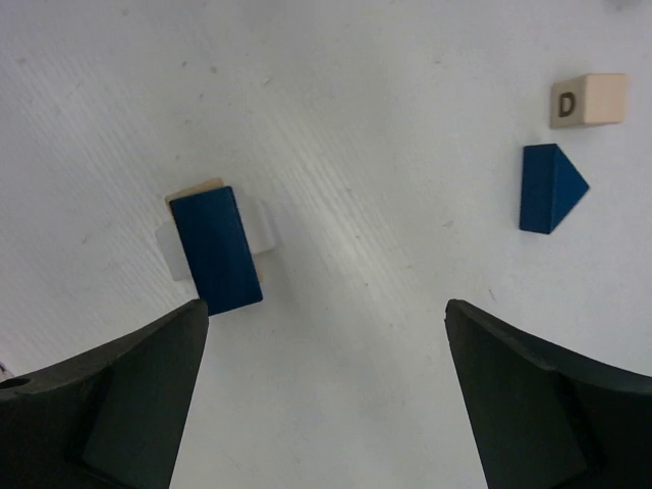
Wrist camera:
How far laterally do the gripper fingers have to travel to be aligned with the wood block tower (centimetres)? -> left: 5 centimetres
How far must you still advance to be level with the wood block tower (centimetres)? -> approx. 4 centimetres
